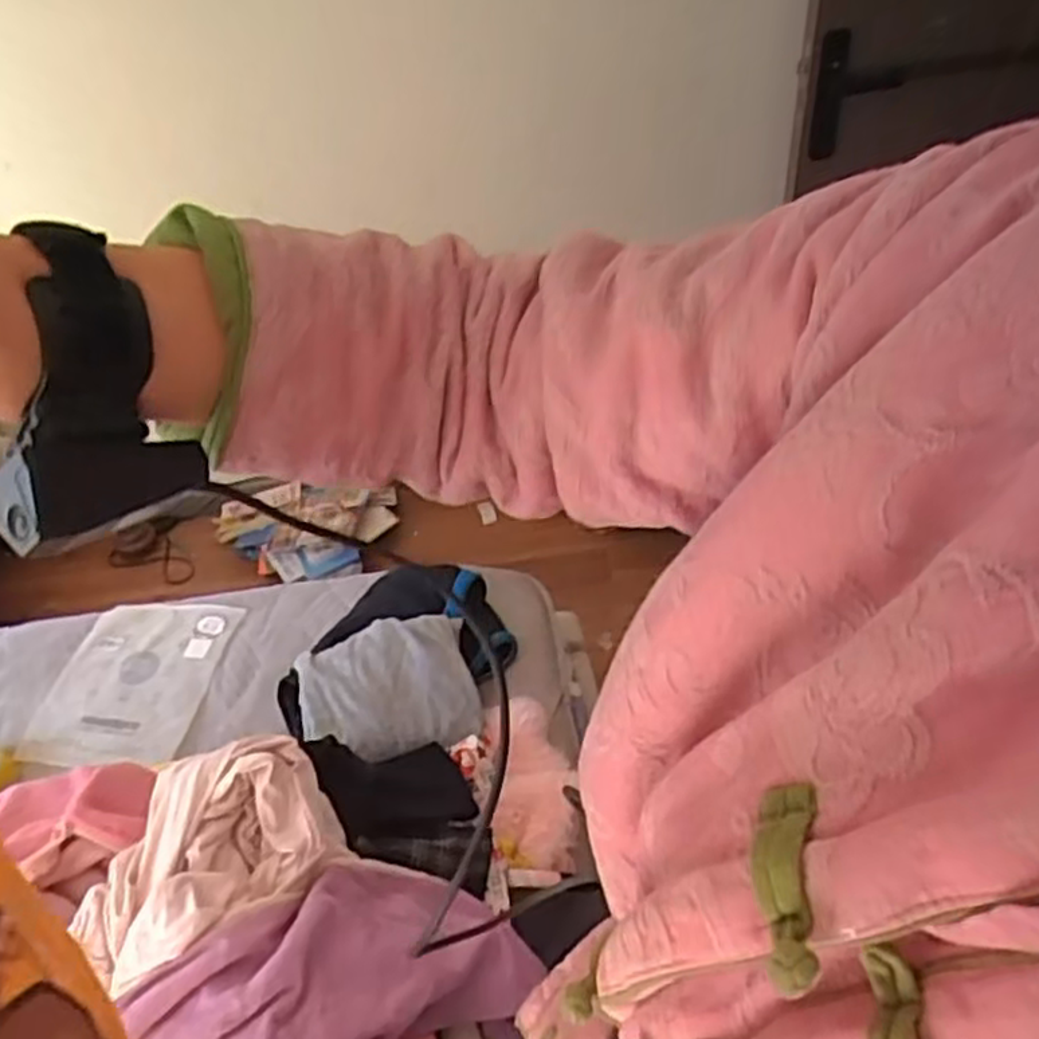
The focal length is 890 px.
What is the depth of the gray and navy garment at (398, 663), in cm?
118.1
